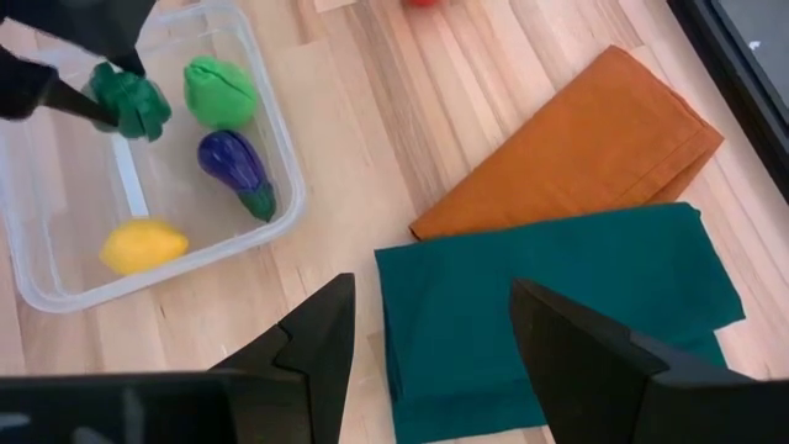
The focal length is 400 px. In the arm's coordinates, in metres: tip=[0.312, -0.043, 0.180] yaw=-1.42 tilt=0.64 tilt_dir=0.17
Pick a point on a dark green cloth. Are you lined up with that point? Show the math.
Dark green cloth: pixel (555, 262)
Spot straight below the gripper: (411, 322)
Error right in the image: about 0.101 m
Error up in the image: about 0.040 m
Image right, in the arm's axes = (cos(yaw), sin(yaw)) = (cos(-1.42), sin(-1.42)) = (0.150, -0.989)
Image up, in the arm's axes = (-sin(yaw), cos(yaw)) = (0.989, 0.150)
Move = error right * image right + error up * image up = 0.101 * (0.150, -0.989) + 0.040 * (0.989, 0.150) = (0.055, -0.094) m
Target = tip + move = (0.312, -0.043) + (0.055, -0.094) = (0.367, -0.137) m
Length of the move = sqrt(0.055^2 + (-0.094)^2) = 0.109 m
Lined up (within 0.02 m)? 0.109 >= 0.02, so no
